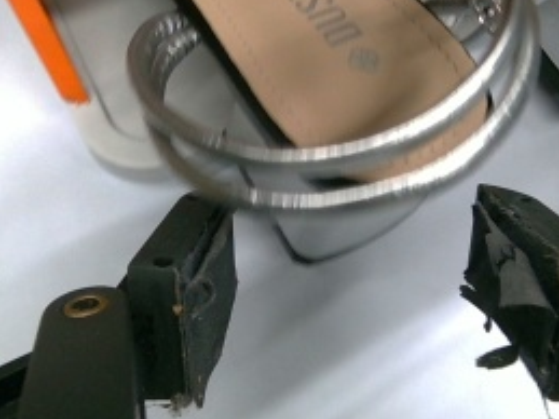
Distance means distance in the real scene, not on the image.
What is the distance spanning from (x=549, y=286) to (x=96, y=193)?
0.13 m

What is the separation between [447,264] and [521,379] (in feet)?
0.14

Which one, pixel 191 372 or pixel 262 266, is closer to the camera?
pixel 191 372

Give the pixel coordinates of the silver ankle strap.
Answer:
(344, 158)

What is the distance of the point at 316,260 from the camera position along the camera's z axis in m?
0.15

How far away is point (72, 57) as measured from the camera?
6.12 inches

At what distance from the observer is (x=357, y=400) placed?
0.14 m

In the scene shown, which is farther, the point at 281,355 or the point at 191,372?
the point at 281,355

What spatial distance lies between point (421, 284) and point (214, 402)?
0.07 metres

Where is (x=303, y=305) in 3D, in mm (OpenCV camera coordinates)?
(8, 30, 147)

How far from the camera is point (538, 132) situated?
0.565 ft

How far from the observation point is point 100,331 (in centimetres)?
6.4

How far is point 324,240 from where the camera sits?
0.15 meters

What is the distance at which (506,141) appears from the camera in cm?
17.0

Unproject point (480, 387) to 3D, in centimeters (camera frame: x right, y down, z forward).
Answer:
(6.3, 5.6, 14.3)

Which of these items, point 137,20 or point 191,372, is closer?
point 191,372

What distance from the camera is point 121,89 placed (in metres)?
0.15

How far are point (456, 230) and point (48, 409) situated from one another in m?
0.14
